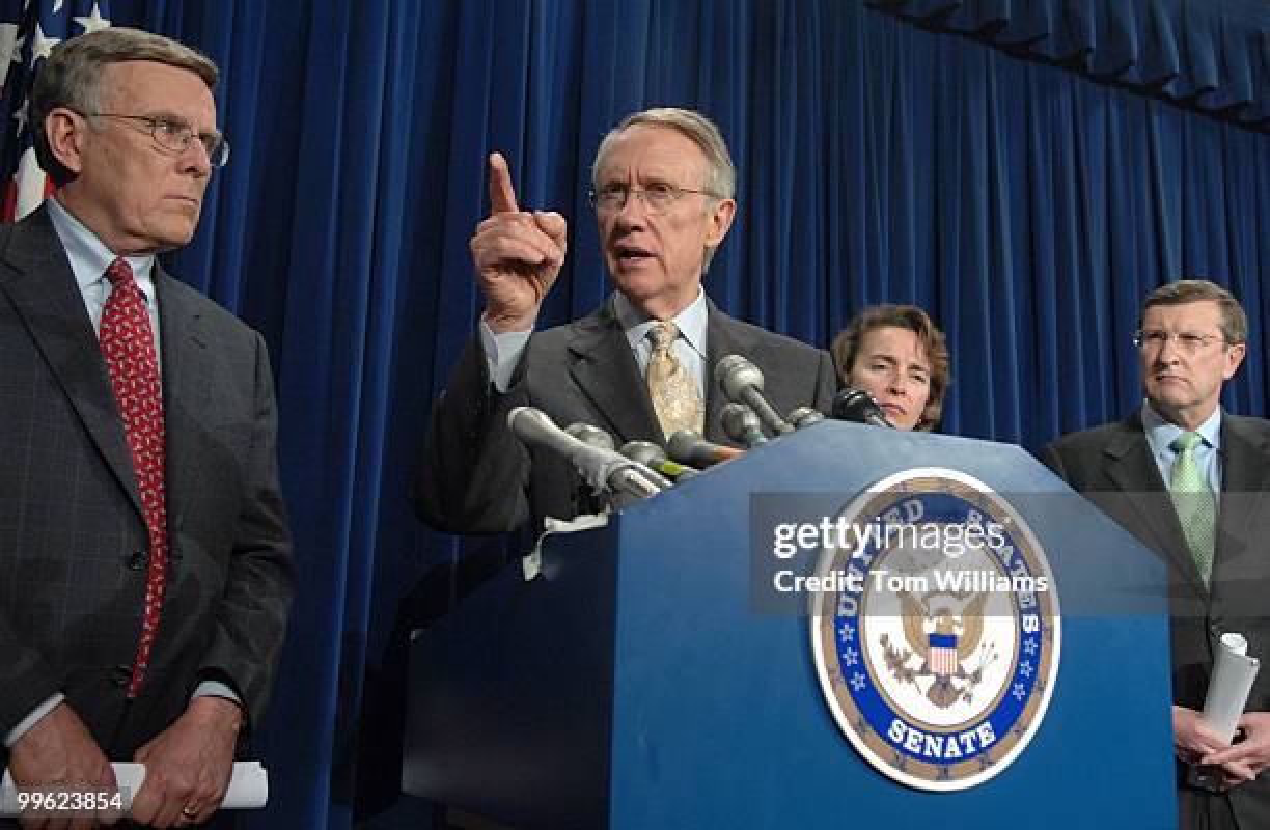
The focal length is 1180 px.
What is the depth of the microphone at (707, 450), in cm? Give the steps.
Edge pixels: (670, 435), (735, 457)
Physical span across the line of sight ≈ 6.7 cm
Span in the image = √((735 − 670)² + (457 − 435)²) = 69 px
Distance from the camera = focal length × physical span / span in the image = 1180 × 6.7 / 69 = 114.6 cm
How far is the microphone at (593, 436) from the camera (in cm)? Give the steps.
Edge pixels: (565, 428), (616, 449)
Physical span across the line of sight ≈ 5.5 cm
Span in the image = √((616 − 565)² + (449 − 428)²) = 55 px
Distance from the camera = focal length × physical span / span in the image = 1180 × 5.5 / 55 = 118.0 cm
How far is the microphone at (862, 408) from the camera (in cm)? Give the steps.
Edge pixels: (830, 415), (894, 426)
Physical span across the line of sight ≈ 6.6 cm
Span in the image = √((894 − 830)² + (426 − 415)²) = 65 px
Distance from the camera = focal length × physical span / span in the image = 1180 × 6.6 / 65 = 119.8 cm
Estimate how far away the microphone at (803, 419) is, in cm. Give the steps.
Edge pixels: (790, 424), (822, 413)
Physical span across the line of sight ≈ 3.5 cm
Span in the image = √((822 − 790)² + (424 − 413)²) = 34 px
Distance from the camera = focal length × physical span / span in the image = 1180 × 3.5 / 34 = 121.5 cm
